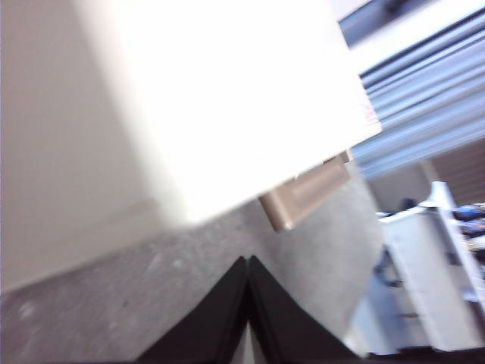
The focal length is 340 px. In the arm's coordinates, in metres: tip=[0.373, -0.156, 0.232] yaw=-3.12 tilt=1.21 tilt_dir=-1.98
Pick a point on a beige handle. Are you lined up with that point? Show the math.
Beige handle: at (303, 194)
Going straight down, the gripper lands at: (26, 354)
Offset right in the picture ≈ 0.064 m
Offset up in the picture ≈ 0.072 m
Picture right, in the arm's axes = (cos(yaw), sin(yaw)) = (cos(-3.12), sin(-3.12)) = (-1.000, -0.022)
Picture up, in the arm's axes = (-sin(yaw), cos(yaw)) = (0.022, -1.000)
Move = offset right · picture right + offset up · picture up = 0.064 · (-1.000, -0.022) + 0.072 · (0.022, -1.000) = (-0.062, -0.073) m
New position = tip + move = (0.373, -0.156) + (-0.062, -0.073) = (0.311, -0.229) m
Length of the move = √((-0.062)² + (-0.073)²) = 0.096 m
Lined up (within 0.02 m)? 0.096 ≥ 0.02, so no
